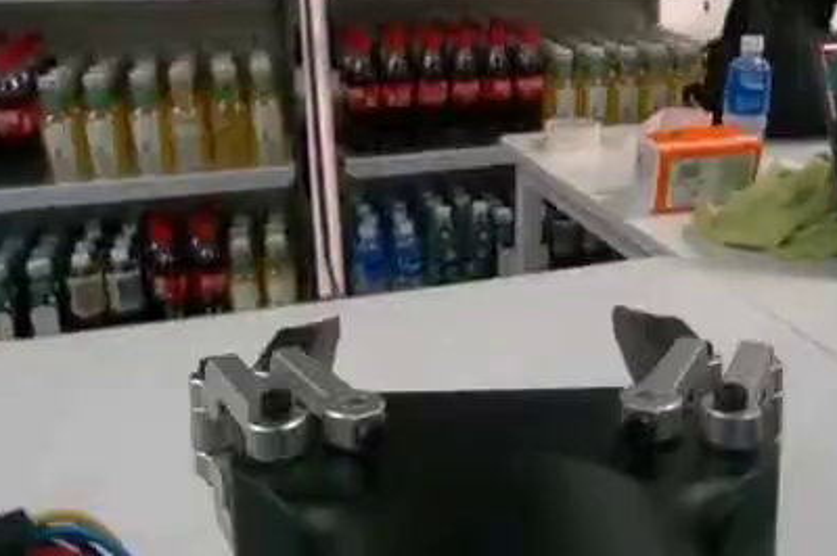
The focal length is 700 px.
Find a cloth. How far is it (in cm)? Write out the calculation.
Pixel: (779, 218)
Edges: (760, 177), (777, 255)
Span in pixels = sqrt((777 - 760)**2 + (255 - 177)**2) = 80 px
Physical span ~ 9.3 cm
Distance = focal length * physical span / span in pixels = 700 * 9.3 / 80 = 81.4 cm
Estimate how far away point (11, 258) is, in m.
1.304
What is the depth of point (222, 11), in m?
1.564
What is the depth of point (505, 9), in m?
1.712
